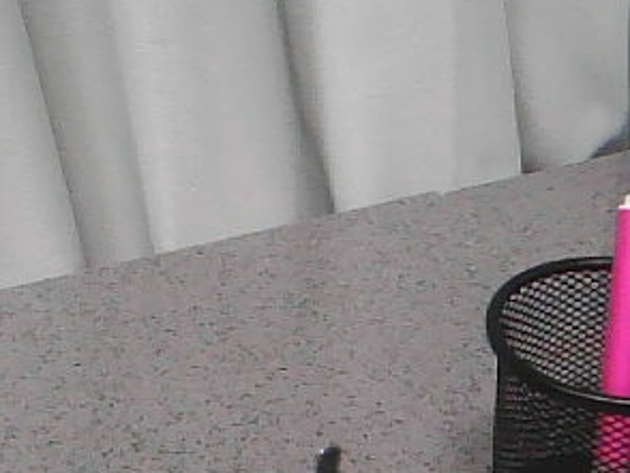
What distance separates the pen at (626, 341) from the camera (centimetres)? I'd estimate 36.3 centimetres.
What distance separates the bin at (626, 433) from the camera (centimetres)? I'd estimate 33.2 centimetres.
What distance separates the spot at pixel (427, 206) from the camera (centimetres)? I'd estimate 64.3 centimetres.
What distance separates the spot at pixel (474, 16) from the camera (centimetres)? I'd estimate 61.0 centimetres.
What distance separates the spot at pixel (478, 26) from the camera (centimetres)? I'd estimate 61.5 centimetres.
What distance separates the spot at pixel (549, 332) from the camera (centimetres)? I'd estimate 39.3 centimetres.
